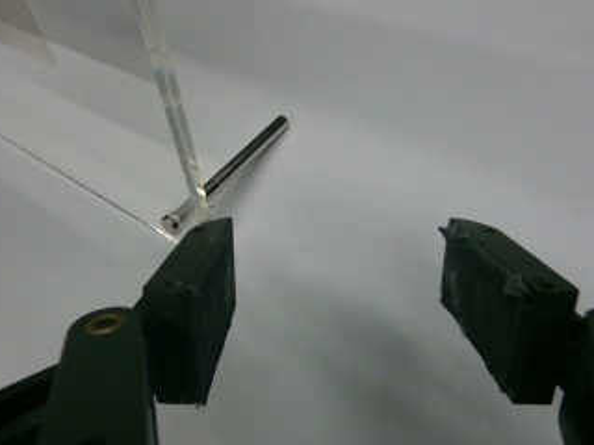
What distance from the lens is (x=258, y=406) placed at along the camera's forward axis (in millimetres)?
116

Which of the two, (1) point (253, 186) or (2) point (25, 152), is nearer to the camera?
(1) point (253, 186)

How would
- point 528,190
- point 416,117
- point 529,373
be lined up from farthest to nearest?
point 416,117, point 528,190, point 529,373

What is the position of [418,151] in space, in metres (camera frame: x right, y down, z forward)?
(0.048, -0.028, 0.158)

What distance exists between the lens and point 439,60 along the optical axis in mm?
185

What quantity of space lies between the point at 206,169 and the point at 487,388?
0.127m

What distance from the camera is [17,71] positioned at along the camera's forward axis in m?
0.229

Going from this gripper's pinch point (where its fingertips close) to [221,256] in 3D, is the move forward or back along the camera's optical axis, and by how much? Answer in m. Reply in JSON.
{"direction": "back", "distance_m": 0.025}

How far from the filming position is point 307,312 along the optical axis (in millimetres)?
129

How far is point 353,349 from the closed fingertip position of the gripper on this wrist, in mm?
34

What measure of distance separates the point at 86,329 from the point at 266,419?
67mm

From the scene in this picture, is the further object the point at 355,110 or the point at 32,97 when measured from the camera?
the point at 32,97

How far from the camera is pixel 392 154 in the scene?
15.9cm

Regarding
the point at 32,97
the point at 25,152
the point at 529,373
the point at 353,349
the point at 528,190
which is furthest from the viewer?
the point at 32,97

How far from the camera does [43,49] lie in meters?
0.238

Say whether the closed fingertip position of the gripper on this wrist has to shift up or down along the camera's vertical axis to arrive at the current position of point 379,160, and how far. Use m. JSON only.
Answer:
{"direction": "up", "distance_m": 0.031}

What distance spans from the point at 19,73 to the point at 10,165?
0.075 meters

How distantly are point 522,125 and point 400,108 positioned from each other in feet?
0.160

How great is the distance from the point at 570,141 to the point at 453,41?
0.075 m

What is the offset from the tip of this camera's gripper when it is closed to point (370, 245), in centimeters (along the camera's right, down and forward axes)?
(1.4, 0.2, 2.7)

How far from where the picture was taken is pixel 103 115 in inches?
7.76

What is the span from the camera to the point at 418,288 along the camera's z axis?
12.8 cm

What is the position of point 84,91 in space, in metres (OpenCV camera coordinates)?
(-0.109, -0.068, 0.210)

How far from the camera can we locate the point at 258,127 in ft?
0.583

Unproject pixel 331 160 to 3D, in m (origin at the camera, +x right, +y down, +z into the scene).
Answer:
(0.014, -0.025, 0.162)

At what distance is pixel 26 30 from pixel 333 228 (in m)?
0.243

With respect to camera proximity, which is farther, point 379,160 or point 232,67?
point 232,67
